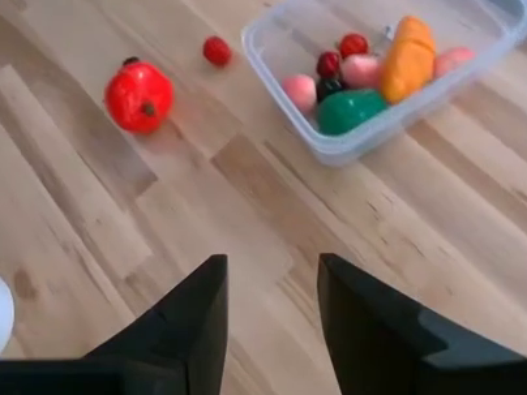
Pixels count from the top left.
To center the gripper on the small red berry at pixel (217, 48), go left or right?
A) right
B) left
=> B
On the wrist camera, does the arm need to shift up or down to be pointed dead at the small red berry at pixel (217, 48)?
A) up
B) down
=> A
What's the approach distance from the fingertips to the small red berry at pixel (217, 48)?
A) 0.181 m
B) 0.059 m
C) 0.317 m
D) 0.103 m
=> C
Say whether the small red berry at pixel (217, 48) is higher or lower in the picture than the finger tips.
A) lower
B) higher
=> B
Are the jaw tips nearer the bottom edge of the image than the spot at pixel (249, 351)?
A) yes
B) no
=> B
